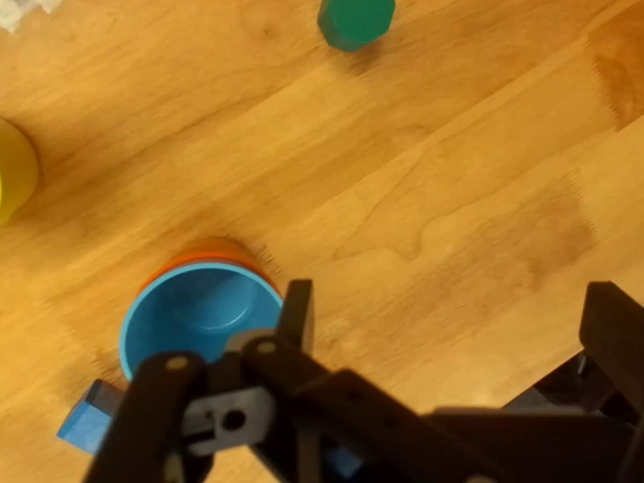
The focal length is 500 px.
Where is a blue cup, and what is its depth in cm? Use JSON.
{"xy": [208, 300], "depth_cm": 32.5}
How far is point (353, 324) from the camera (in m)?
0.365
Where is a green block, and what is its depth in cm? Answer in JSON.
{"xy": [354, 19], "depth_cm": 28.0}
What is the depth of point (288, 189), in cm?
33.1
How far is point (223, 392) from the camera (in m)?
0.110
